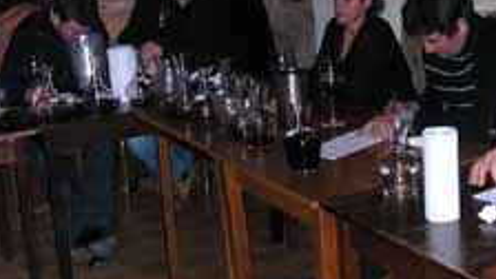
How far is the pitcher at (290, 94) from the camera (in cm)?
344.8
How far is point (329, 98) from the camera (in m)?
3.35
